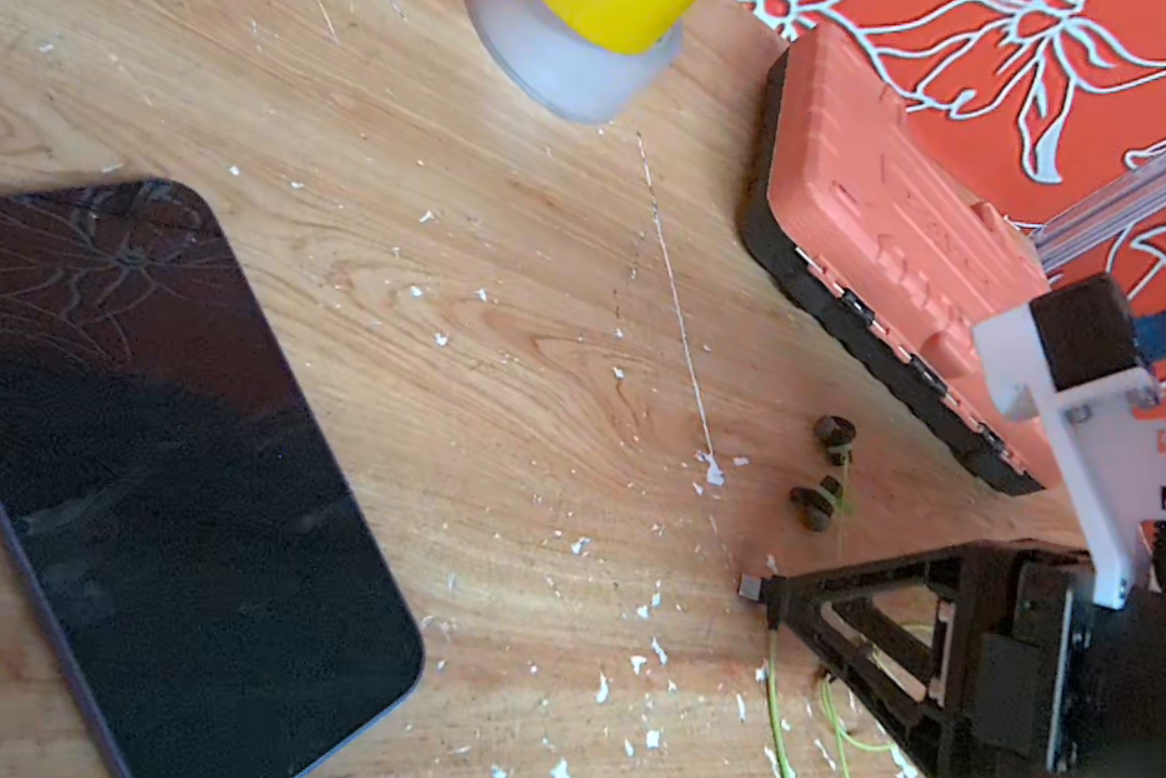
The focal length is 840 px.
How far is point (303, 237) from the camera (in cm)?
26.0
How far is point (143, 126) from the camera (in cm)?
23.9
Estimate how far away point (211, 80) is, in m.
0.26
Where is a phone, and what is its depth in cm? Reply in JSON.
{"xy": [223, 611], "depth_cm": 19.9}
